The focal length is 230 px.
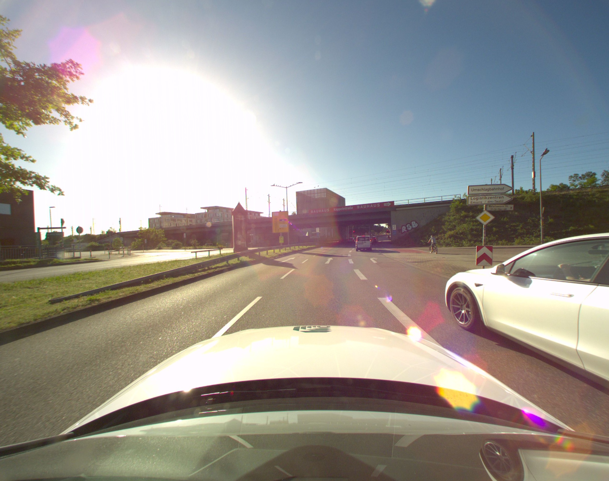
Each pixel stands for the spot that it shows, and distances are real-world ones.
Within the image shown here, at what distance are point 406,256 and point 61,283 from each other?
21097 millimetres

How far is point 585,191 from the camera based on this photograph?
29110 mm

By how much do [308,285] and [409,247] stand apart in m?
28.3

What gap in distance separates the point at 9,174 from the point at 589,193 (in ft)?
158

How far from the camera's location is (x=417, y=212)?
3960 cm

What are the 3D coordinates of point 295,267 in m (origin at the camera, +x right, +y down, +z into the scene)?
(-0.79, 1.64, 13.47)

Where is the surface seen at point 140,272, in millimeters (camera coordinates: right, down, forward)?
(-7911, 1551, 10722)

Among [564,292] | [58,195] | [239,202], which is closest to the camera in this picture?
[564,292]

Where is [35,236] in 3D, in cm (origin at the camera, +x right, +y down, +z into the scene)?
(-2613, -27, 2176)

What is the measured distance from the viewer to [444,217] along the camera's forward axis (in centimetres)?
3492

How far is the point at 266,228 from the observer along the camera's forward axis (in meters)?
64.6

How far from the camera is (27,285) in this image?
7.29 m

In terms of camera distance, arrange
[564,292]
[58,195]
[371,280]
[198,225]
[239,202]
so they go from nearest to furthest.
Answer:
1. [564,292]
2. [58,195]
3. [371,280]
4. [239,202]
5. [198,225]

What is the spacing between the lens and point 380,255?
22163 mm

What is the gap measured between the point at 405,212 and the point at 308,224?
21067 mm

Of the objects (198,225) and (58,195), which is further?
(198,225)

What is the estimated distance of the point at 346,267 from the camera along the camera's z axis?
42.8 feet

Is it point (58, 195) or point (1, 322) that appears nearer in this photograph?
point (1, 322)

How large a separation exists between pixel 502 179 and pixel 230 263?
59.4 m

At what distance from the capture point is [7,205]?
22.3 metres

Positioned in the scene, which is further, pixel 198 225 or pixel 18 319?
pixel 198 225

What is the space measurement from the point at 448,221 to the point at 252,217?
43.5 metres

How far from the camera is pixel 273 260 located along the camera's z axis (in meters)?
18.3
